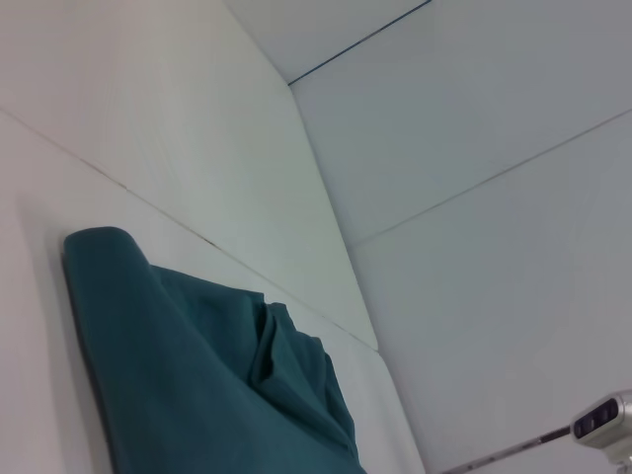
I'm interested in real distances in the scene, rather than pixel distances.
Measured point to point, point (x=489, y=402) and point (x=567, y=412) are 9.9 cm apart.
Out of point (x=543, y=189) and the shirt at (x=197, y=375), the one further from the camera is point (x=543, y=189).
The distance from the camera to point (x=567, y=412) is 79.0 cm.
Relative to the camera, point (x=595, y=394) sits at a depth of 78.2 cm.
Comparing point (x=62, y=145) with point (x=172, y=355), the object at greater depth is point (x=62, y=145).
